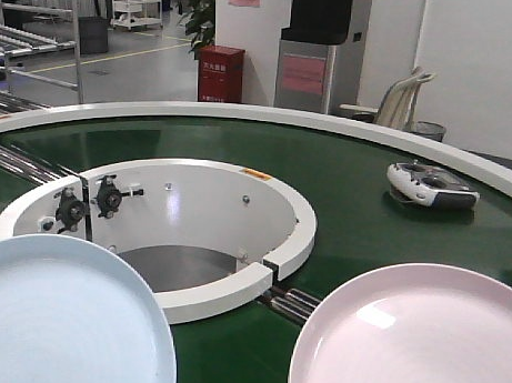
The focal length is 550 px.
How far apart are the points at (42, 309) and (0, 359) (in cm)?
4.2
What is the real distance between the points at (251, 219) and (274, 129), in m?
0.55
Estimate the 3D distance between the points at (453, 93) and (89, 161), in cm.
269.7
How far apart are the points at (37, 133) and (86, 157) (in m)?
0.31
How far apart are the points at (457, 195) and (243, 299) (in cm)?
61.8
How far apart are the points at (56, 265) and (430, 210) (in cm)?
103.6
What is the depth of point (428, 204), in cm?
118.3
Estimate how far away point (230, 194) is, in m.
1.32
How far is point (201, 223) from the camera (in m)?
1.39
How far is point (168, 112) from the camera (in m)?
1.82
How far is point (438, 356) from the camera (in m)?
0.37
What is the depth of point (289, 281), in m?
0.95
